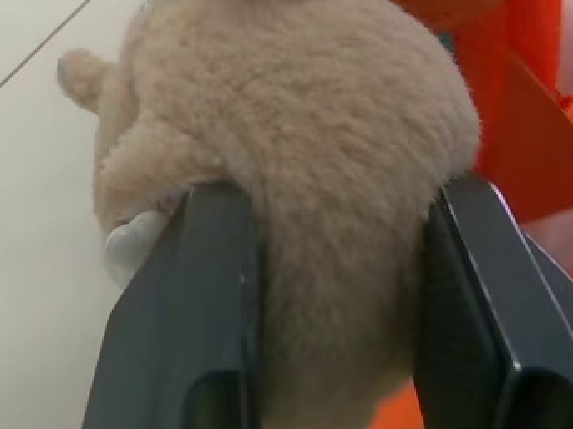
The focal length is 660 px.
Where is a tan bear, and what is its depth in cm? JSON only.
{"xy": [283, 119], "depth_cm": 8.0}
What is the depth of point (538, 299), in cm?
6.2
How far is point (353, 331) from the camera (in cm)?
7.5
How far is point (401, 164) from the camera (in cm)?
7.5
